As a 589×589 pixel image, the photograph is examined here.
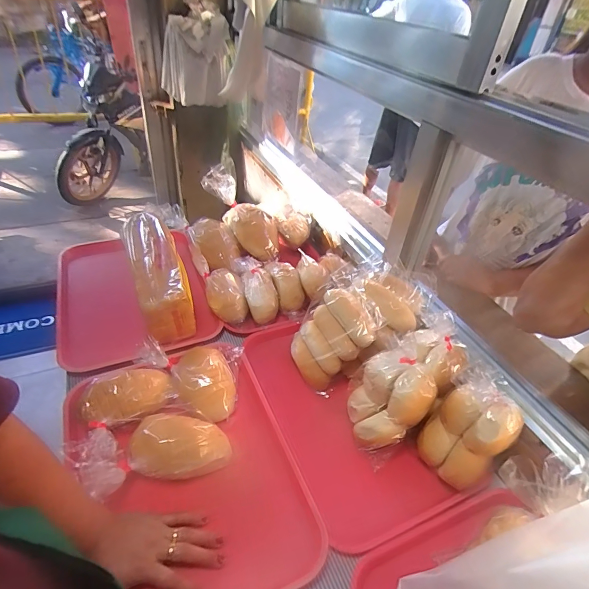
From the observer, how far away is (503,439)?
503 millimetres

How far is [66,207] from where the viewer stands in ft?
7.539

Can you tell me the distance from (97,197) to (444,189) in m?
2.369

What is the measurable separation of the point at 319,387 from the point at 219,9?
4.001 ft

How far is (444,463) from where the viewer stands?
563 mm

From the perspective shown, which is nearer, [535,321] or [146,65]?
[535,321]

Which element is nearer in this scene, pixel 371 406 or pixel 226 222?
pixel 371 406

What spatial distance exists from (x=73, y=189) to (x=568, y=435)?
264.7cm

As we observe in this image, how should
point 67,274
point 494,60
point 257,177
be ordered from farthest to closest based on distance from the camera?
1. point 257,177
2. point 67,274
3. point 494,60

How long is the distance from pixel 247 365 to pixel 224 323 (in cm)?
10.2

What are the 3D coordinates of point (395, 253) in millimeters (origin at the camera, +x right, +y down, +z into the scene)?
(191, -77, 716)

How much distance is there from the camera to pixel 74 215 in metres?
2.305

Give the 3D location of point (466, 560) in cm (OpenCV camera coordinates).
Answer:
(19.4, 30.0, 42.8)

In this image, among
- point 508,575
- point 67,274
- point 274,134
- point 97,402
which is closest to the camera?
point 508,575

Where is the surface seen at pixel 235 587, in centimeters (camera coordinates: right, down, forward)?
(-7.1, 35.1, 45.4)

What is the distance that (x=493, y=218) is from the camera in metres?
0.807

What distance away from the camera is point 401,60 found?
1.281 metres

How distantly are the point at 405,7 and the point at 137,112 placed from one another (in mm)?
1553

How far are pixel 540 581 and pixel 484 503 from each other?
19.6 cm

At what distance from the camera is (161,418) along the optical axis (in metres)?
0.566

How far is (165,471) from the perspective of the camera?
524 millimetres

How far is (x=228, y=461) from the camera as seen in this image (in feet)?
1.860

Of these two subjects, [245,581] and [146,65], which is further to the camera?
[146,65]
